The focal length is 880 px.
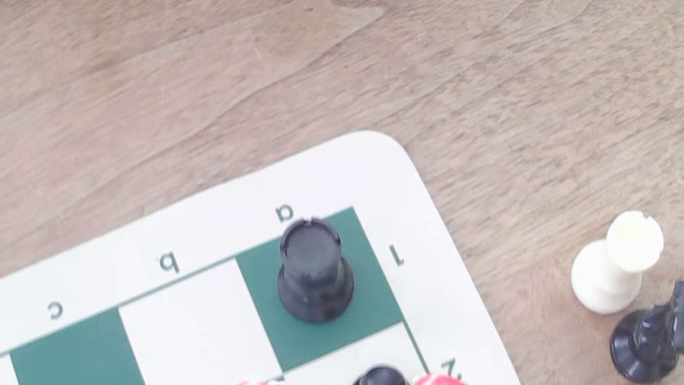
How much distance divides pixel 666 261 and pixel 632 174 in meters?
0.030

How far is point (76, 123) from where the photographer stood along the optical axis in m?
0.273

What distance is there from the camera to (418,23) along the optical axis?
0.936ft

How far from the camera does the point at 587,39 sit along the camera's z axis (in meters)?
0.282

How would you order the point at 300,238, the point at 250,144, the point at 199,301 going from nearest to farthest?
the point at 300,238, the point at 199,301, the point at 250,144

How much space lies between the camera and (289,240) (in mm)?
222

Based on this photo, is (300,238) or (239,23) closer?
(300,238)

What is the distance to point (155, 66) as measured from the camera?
0.280m

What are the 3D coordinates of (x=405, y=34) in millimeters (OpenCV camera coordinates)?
(21, -52, 284)

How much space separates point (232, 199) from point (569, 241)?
0.333ft

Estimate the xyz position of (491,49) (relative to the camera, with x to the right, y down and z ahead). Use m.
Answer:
(0.049, -0.047, 0.281)

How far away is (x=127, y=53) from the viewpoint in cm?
28.3

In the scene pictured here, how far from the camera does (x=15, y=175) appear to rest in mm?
266

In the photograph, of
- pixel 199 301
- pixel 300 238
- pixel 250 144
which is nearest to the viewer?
pixel 300 238

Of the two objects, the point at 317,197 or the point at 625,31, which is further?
the point at 625,31

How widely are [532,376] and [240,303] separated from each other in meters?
0.086

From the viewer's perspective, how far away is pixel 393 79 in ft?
0.908

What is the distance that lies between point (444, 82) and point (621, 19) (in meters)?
0.070

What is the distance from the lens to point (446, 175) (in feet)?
0.864

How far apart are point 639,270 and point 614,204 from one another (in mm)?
45

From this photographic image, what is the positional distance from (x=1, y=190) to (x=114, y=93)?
4.9 centimetres

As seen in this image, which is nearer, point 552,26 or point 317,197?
point 317,197

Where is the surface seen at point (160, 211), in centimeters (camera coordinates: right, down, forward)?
(-5.4, 0.5, 25.9)
